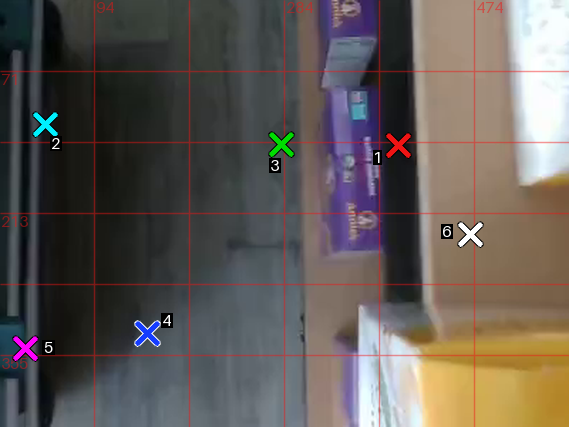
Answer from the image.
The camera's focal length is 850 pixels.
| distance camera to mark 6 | 0.259 m |
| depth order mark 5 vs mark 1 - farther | mark 5 |
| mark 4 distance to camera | 0.973 m |
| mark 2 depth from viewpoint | 0.841 m |
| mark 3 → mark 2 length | 0.276 m |
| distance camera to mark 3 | 0.999 m |
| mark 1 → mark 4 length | 0.720 m |
